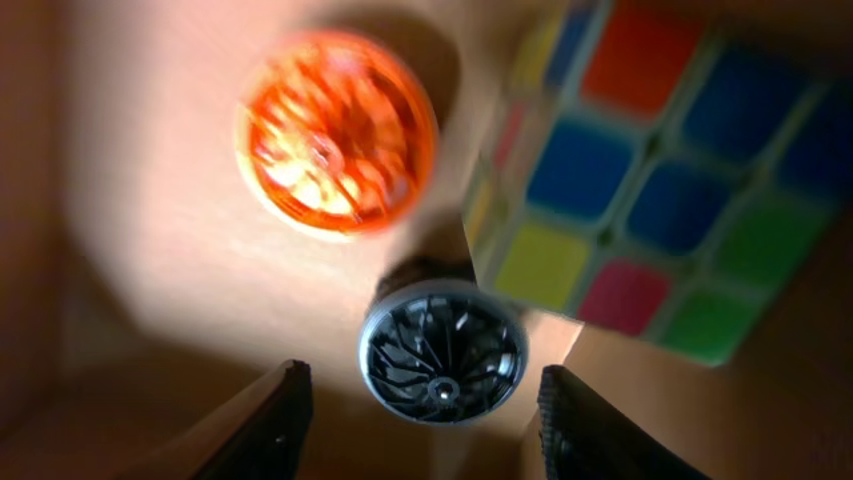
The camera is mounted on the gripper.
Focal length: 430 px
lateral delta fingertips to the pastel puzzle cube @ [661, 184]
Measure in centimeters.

Right 4.4 centimeters.

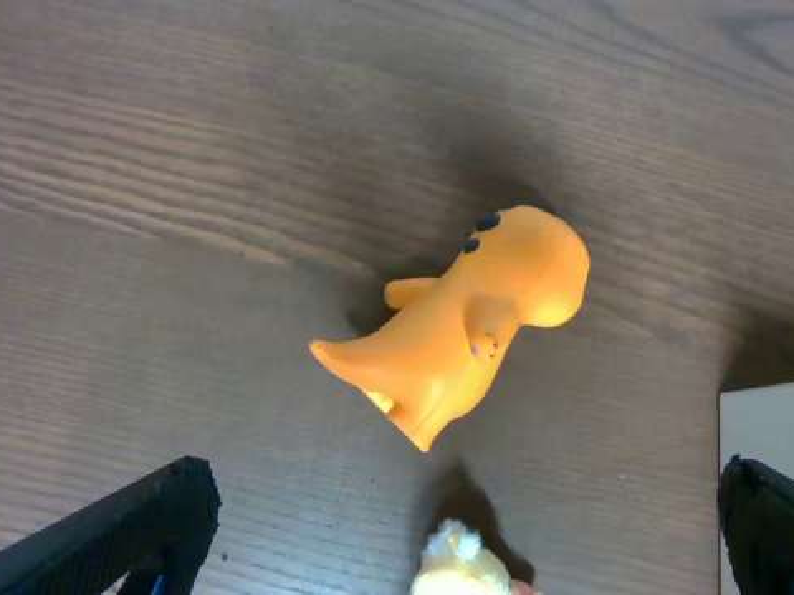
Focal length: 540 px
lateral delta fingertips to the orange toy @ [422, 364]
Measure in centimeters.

Left 1.8 centimeters.

